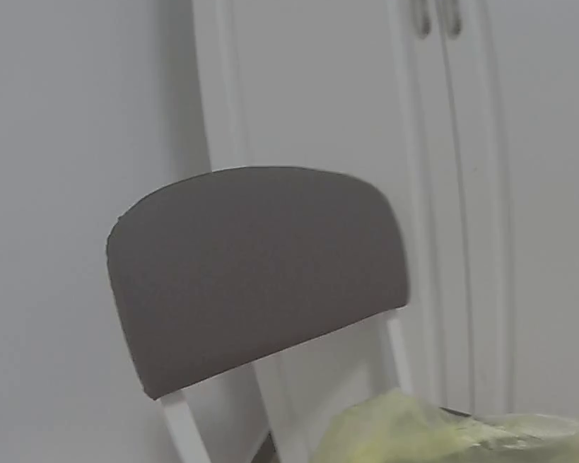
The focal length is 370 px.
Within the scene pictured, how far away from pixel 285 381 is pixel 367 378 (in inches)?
6.09

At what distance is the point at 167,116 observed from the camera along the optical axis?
3.011 feet

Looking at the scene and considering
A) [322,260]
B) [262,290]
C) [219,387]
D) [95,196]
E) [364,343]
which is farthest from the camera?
[219,387]

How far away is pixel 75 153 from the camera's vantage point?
25.32 inches

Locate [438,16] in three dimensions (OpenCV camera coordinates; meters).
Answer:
(0.207, -0.341, 0.514)

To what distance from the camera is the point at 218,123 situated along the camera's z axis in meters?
0.64

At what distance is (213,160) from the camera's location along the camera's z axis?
642mm

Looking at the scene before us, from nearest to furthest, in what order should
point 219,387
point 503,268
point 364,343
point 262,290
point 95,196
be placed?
1. point 262,290
2. point 503,268
3. point 364,343
4. point 95,196
5. point 219,387

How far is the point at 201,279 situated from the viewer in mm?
357

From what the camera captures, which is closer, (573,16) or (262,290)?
(262,290)

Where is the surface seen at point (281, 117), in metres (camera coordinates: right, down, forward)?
(-0.017, -0.182, 0.602)

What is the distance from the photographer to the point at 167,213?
0.36 meters

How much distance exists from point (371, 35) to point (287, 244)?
0.37 metres

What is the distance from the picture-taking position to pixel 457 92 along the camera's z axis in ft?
1.69

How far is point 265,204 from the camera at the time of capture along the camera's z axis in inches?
16.34

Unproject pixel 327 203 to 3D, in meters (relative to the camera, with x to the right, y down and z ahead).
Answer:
(0.046, -0.035, 0.464)

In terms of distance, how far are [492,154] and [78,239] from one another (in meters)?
0.68

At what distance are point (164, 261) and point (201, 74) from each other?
1.373 feet

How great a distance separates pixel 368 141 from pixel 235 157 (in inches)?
8.61

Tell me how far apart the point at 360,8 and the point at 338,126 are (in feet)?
0.64

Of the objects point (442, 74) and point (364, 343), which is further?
point (364, 343)

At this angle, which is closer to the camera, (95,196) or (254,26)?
(254,26)

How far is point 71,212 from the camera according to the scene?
61.5cm
